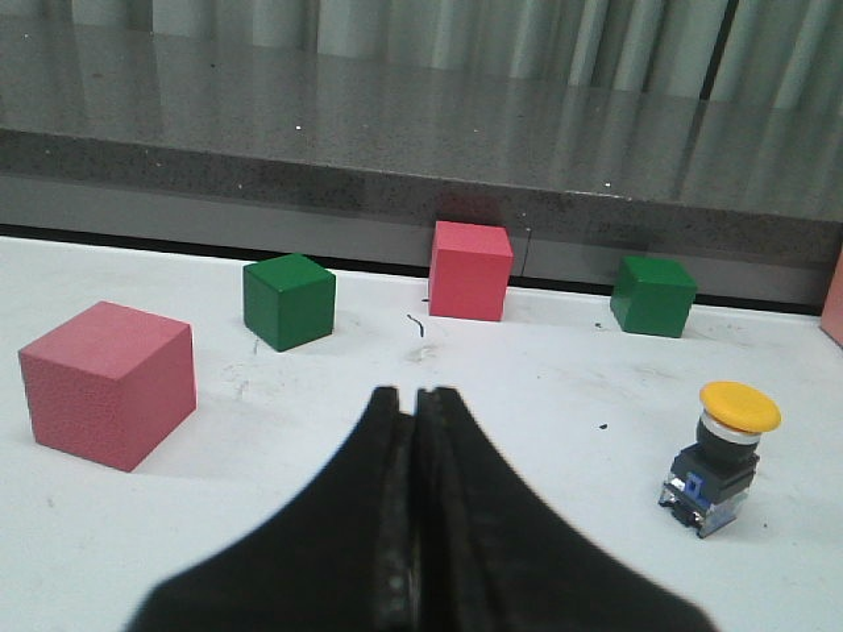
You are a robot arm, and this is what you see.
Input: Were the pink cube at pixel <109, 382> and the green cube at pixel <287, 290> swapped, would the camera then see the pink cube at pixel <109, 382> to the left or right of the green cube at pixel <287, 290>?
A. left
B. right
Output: B.
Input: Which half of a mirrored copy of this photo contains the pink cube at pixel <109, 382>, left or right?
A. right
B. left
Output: A.
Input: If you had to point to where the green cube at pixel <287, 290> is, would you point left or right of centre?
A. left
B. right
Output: A.
